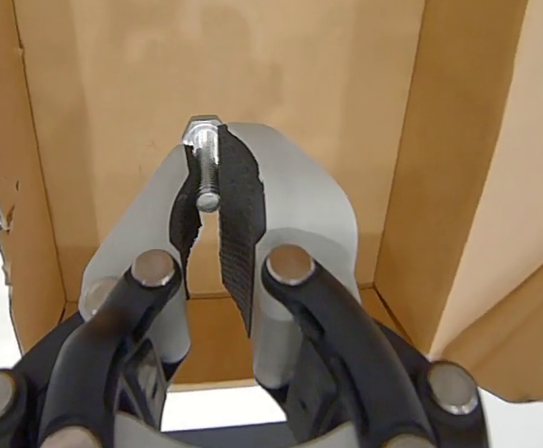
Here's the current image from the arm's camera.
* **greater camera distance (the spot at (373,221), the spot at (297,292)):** spot at (373,221)
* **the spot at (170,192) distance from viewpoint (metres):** 0.109
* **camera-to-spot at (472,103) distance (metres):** 0.206
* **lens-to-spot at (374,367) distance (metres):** 0.075
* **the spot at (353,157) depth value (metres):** 0.266
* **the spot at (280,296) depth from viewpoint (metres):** 0.086
